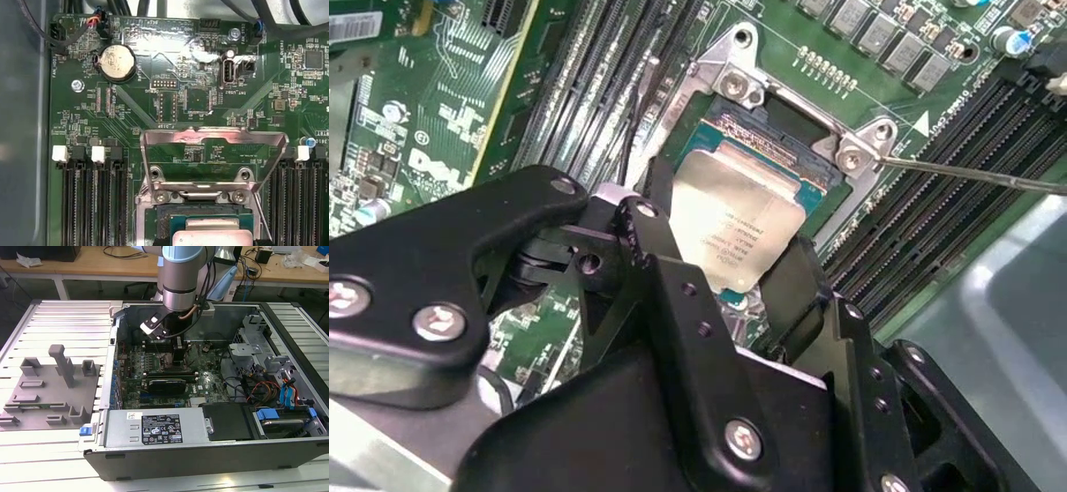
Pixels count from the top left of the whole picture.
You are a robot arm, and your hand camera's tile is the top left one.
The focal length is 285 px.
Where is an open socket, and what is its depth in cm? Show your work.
Pixel: (163, 211)
Edges: (136, 196), (259, 196)
Size in the image = 259 - 136 = 123 px
Physical size ≈ 7.6 cm
Distance from the camera = focal length × physical size / size in the image = 285 × 7.6 / 123 = 17.6 cm
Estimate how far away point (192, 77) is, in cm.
17.7
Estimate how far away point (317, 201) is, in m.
0.178
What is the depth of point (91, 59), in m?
0.171
